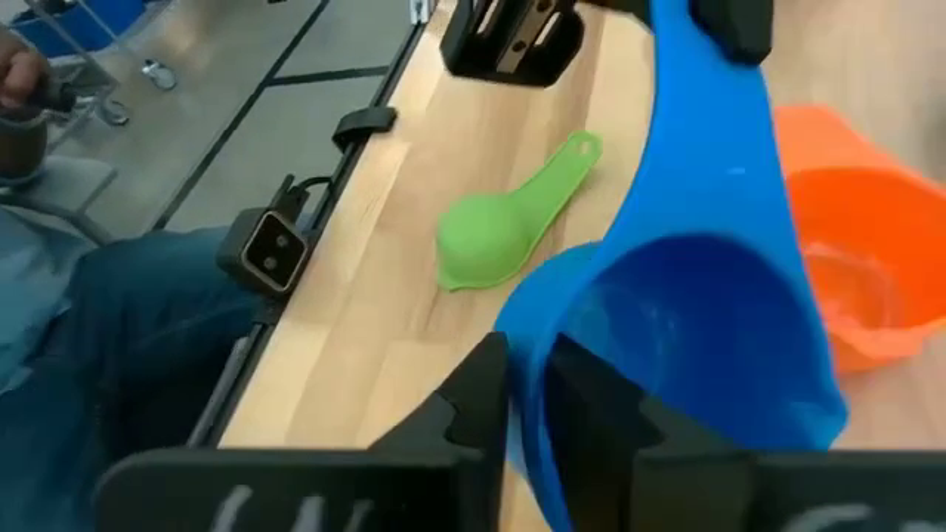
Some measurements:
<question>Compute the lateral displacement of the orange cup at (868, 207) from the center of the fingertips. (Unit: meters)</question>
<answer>right by 0.159</answer>
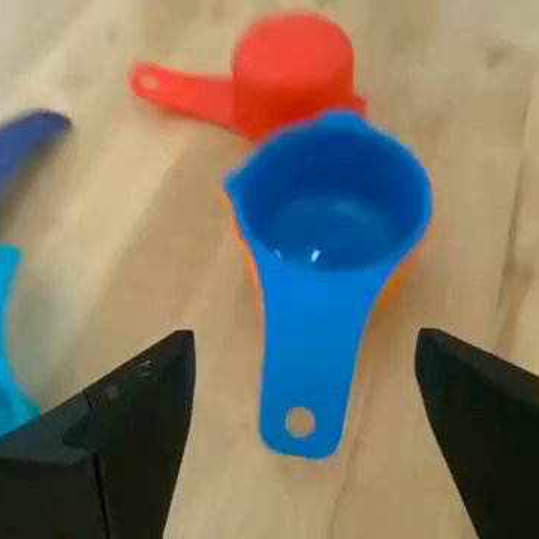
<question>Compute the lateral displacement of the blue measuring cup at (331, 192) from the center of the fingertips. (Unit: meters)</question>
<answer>right by 0.025</answer>
